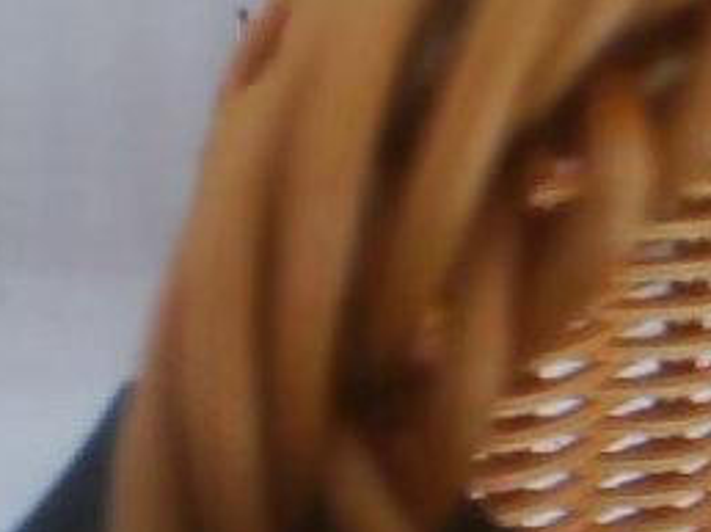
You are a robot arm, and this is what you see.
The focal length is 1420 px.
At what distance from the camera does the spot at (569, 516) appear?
The depth is 17.6 centimetres.
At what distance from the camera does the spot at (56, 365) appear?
The depth is 22.3 centimetres.
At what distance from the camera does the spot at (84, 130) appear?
The depth is 20.8 centimetres.
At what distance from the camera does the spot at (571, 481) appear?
The depth is 17.4 centimetres.
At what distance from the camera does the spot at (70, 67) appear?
The depth is 20.3 centimetres.
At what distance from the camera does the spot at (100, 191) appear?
The depth is 21.3 centimetres.
